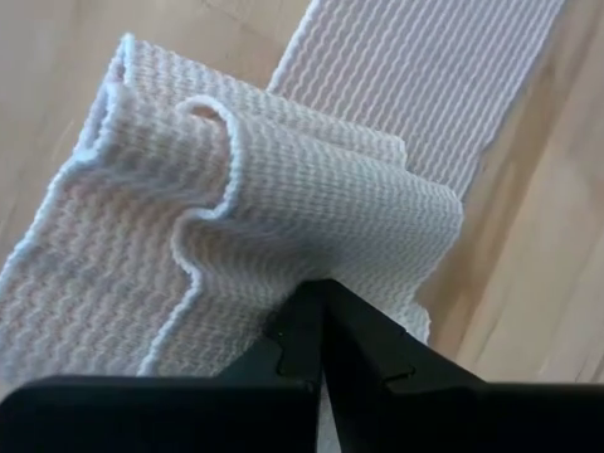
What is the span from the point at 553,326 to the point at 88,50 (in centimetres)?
18.6

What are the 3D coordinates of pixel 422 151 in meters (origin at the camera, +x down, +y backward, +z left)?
(-0.024, -0.132, -0.038)

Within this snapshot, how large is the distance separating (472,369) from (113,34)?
6.25 inches

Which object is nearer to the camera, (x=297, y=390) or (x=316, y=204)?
(x=297, y=390)

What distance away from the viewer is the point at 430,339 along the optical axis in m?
0.145

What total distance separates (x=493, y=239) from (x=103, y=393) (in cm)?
14.4

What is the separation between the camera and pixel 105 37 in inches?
3.77

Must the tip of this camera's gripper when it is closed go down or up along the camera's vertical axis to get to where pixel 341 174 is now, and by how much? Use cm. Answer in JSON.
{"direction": "up", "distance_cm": 3.3}

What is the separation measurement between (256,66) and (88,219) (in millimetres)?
59

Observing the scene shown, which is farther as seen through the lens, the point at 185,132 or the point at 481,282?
the point at 481,282

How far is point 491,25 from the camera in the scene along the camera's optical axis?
0.135 m

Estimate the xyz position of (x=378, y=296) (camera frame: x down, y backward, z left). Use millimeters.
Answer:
(21, -122, -22)

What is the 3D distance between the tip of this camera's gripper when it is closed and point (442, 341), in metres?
0.063

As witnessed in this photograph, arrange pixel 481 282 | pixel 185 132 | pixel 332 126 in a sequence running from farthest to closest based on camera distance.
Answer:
pixel 481 282
pixel 332 126
pixel 185 132

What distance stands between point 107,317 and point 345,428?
0.057 m

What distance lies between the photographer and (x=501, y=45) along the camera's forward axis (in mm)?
137

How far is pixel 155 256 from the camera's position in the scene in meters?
0.092

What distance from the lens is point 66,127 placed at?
0.313ft

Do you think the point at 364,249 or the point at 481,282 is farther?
the point at 481,282

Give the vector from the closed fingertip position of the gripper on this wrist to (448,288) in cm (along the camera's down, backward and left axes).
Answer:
(0.2, -3.5, -4.7)

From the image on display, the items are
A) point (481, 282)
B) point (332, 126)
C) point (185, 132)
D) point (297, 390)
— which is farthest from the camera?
point (481, 282)

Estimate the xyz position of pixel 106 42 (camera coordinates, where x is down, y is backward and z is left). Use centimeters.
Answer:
(-4.5, -9.6, 4.8)

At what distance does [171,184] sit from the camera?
0.282 ft

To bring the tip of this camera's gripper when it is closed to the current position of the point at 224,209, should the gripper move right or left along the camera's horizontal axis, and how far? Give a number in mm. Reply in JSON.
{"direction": "left", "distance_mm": 21}

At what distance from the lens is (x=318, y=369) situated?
0.063m

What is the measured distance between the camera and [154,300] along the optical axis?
93 mm

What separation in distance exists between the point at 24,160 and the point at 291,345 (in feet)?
0.255
